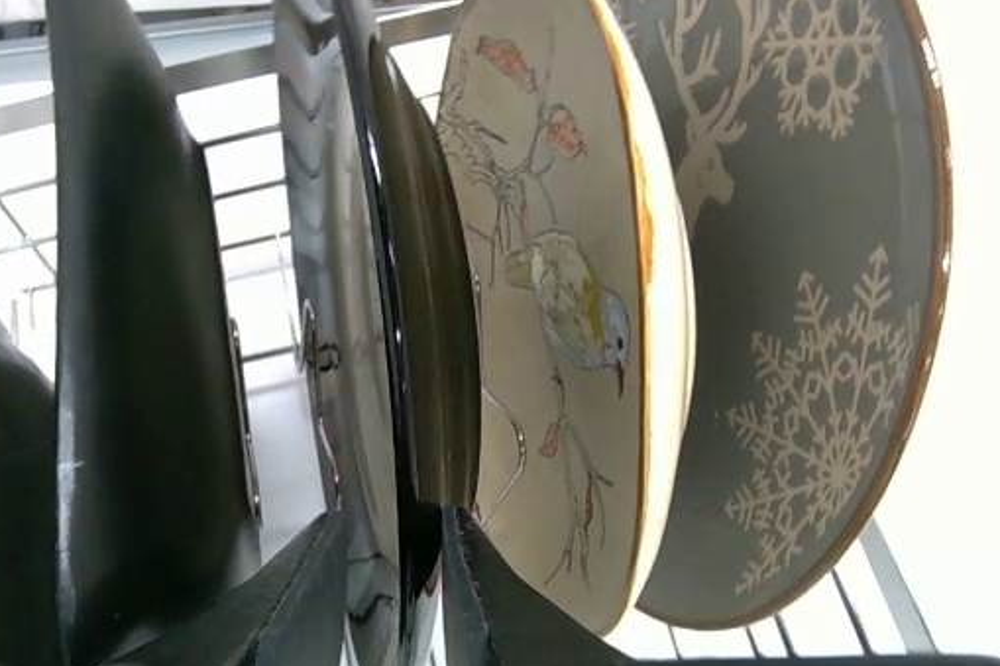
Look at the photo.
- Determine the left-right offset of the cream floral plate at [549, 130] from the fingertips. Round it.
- Right: 4 cm.
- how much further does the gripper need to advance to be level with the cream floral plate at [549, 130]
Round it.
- 14 cm.
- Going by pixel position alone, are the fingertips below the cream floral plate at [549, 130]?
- Yes.
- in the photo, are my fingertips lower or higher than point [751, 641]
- Higher.
